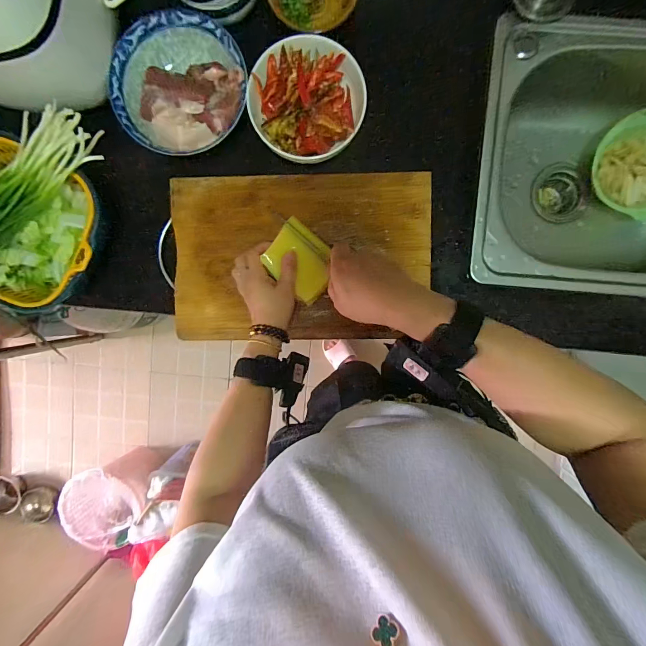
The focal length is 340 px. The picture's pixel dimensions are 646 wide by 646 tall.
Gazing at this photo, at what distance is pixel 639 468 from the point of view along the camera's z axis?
22.2cm

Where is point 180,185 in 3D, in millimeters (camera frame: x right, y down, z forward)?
(-205, -196, 489)

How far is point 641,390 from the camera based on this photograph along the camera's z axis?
0.83 metres

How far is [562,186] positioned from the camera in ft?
2.21

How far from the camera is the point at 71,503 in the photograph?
1086mm

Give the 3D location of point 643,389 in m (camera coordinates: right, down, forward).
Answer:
(0.775, 0.162, 0.826)

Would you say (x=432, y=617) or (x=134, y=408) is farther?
(x=134, y=408)

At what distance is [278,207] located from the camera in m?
0.50

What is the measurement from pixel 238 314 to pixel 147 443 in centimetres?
108.2

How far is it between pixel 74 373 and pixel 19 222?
3.495 ft

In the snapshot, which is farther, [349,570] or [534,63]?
[534,63]

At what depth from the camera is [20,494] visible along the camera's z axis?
1.29 m

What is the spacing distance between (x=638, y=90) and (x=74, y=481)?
1683 millimetres

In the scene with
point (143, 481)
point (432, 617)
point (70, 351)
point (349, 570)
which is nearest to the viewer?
point (432, 617)

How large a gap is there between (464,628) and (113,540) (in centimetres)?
132.2

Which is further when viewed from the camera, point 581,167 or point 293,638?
point 581,167

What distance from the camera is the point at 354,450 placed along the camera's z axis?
0.26 m

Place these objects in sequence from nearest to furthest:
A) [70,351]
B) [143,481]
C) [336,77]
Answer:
[336,77] < [143,481] < [70,351]

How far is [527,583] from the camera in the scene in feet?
0.53

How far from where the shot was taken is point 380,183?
0.49m

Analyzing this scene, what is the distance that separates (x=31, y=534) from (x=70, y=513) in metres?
0.52

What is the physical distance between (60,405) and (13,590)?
0.71m

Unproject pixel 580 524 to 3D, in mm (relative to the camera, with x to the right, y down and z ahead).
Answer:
(133, 104, 176)
